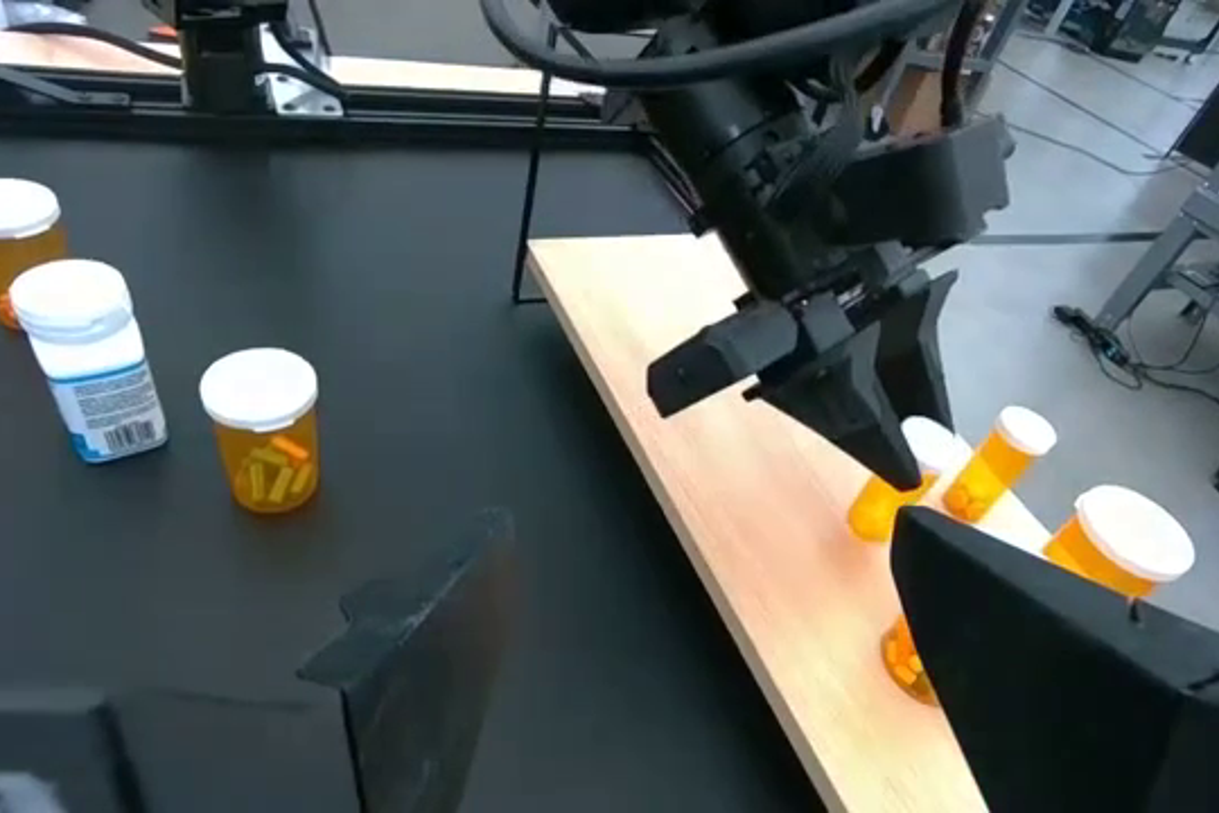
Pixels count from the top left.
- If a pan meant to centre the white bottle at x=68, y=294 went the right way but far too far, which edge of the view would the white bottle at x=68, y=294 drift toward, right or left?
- Right
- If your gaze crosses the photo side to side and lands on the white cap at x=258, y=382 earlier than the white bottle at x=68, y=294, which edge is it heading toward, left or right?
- Left
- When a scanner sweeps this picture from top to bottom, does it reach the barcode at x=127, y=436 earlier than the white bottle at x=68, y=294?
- No
